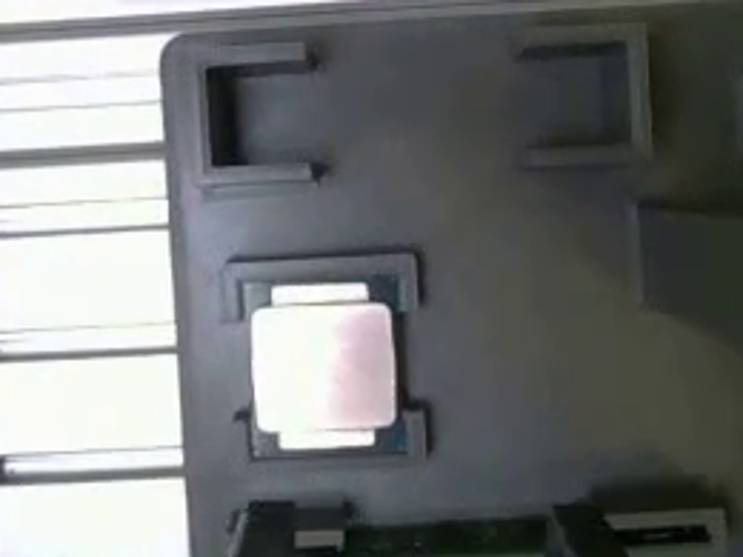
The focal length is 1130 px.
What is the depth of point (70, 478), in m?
0.355
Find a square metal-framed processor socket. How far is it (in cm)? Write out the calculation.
Pixel: (324, 361)
Endpoints: (251, 378), (394, 372)
Size in the image = sqrt((394 - 251)^2 + (378 - 372)^2) = 143 px
Real size: about 4.2 cm
Depth = focal length * real size / size in the image = 1130 * 4.2 / 143 = 33.2 cm
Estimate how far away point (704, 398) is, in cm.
34.3
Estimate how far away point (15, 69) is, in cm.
35.3
